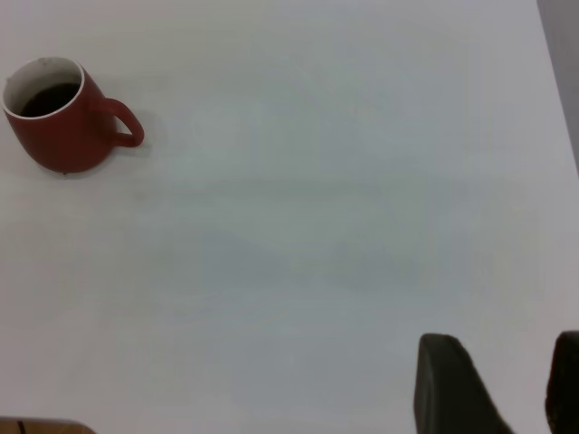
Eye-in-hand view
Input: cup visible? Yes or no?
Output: Yes
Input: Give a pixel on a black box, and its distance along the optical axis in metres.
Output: I can't tell, because I don't see any black box.
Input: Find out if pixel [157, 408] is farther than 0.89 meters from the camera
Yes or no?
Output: No
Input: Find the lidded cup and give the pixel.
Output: I can't find the lidded cup in this picture.
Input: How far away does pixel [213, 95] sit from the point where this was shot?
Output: About 0.613 meters
